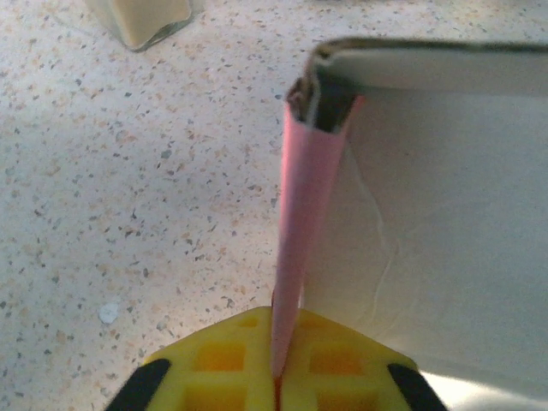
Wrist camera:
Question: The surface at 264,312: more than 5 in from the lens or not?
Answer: nope

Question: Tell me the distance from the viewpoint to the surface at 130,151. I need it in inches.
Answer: 6.0 in from the camera.

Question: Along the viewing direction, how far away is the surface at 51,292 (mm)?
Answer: Roughly 130 mm.

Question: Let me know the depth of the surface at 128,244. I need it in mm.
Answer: About 139 mm from the camera.

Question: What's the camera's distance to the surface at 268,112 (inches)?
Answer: Depth: 6.5 in.

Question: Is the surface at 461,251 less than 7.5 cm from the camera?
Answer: nope

